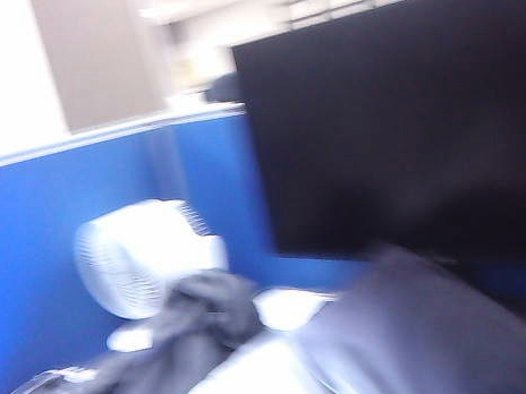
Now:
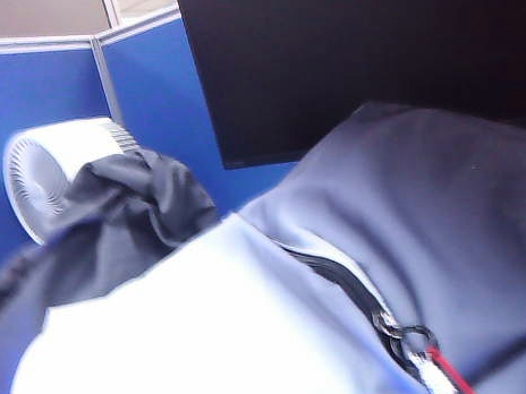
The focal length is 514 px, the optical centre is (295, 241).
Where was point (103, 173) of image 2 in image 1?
[187, 292]
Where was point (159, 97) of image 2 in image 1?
[210, 176]
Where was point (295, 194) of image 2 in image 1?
[339, 347]
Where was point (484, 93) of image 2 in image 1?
[482, 236]
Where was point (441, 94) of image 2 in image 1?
[449, 231]
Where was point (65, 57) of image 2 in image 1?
[131, 142]
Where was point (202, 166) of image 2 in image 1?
[246, 235]
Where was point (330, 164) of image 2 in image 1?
[364, 322]
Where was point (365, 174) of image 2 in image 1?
[389, 339]
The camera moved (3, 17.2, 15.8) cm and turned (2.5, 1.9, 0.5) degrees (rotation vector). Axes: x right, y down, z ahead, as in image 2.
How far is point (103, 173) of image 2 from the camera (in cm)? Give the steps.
In image 1: (187, 292)
Lens distortion: small
With the camera's turn undone = (187, 292) rotated by (-2.5, -1.9, -0.5) degrees = (169, 316)
Shift in y = 316 - 173 = 143 px
Pixels from centre = 316 - 241 = 75 px
Depth = (focal length · move down - pixels from centre · move ahead) / shift = (514 · 17.2 - 75 · 15.8) / 143 = (8840.8 - 1185) / 143 = 7655.8 / 143 = 53.5 cm
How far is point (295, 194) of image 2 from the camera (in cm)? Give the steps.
In image 1: (339, 347)
Lens distortion: small
With the camera's turn undone = (339, 347) rotated by (-2.5, -1.9, -0.5) degrees = (323, 370)
Shift in y = 370 - 194 = 176 px
Pixels from centre = 370 - 241 = 129 px
Depth = (focal length · move down - pixels from centre · move ahead) / shift = (514 · 17.2 - 129 · 15.8) / 176 = (8840.8 - 2038.2) / 176 = 6802.6 / 176 = 38.7 cm
